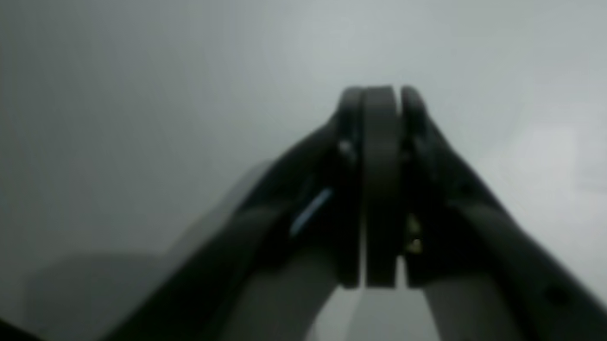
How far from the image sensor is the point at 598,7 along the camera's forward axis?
0.165 metres

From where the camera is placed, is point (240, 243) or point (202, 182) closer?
point (240, 243)

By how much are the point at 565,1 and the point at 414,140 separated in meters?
0.122

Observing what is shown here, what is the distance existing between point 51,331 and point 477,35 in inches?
7.25

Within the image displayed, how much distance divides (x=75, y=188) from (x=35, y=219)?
17 millimetres

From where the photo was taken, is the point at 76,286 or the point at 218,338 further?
the point at 76,286

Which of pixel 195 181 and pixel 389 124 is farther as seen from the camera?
pixel 195 181

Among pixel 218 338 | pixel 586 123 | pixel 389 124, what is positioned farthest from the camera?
pixel 586 123

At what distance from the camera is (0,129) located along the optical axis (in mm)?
191

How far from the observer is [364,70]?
6.80 inches

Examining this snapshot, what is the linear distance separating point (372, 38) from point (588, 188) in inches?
3.82

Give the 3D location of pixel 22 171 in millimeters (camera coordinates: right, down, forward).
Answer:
(-100, 0, 187)

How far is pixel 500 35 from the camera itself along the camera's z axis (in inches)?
6.63

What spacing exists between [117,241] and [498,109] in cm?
14.5

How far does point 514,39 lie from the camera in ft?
0.550

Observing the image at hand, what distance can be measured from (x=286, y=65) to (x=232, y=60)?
0.020 metres

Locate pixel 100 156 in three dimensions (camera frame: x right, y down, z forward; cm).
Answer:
(-7.2, -0.6, 18.3)

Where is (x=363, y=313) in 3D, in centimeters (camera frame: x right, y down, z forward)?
(2.2, 5.2, 17.2)

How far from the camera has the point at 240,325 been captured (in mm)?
65

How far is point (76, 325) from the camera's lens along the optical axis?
0.176 meters

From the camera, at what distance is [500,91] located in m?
0.166

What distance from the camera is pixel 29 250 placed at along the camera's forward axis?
18.2cm

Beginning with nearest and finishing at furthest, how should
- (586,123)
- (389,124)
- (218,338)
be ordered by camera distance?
(218,338) → (389,124) → (586,123)
